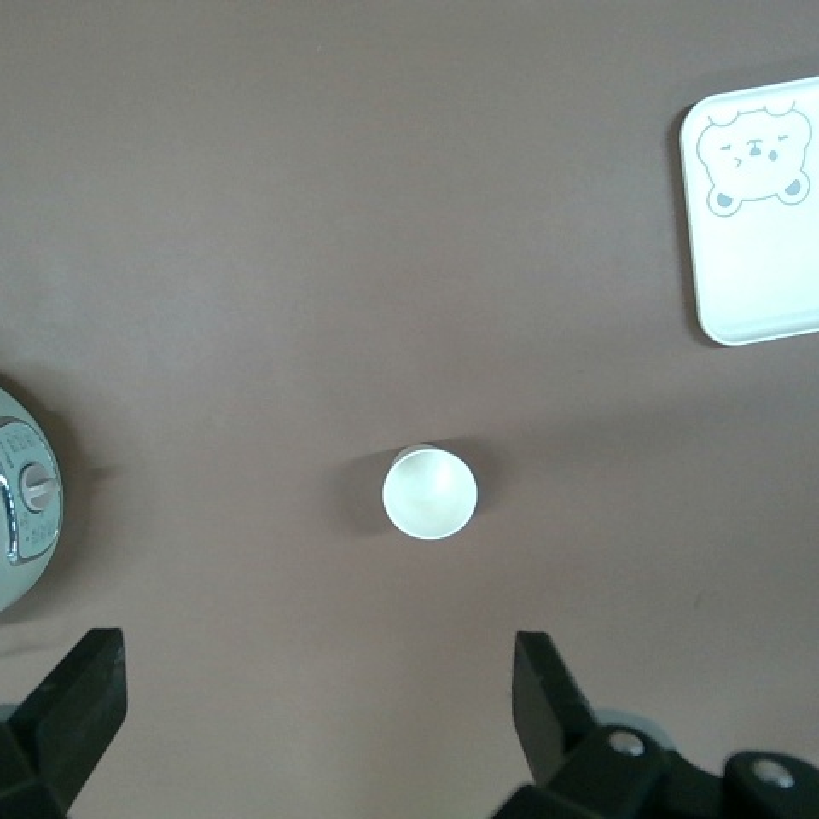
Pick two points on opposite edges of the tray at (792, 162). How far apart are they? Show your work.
Real size ≈ 22.2 cm
Edge pixels: (787, 82), (815, 330)
Size in pixels = √((815 − 787)² + (330 − 82)²) = 250 px
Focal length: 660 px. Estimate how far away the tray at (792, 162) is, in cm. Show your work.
Distance = focal length × real size / size in pixels = 660 × 22.2 / 250 = 58.6 cm
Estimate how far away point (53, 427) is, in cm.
62.7
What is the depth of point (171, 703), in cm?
66.4
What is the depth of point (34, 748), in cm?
11.5
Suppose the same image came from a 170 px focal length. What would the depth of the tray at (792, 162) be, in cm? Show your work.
Distance = focal length × real size / size in pixels = 170 × 22.2 / 250 = 15.1 cm
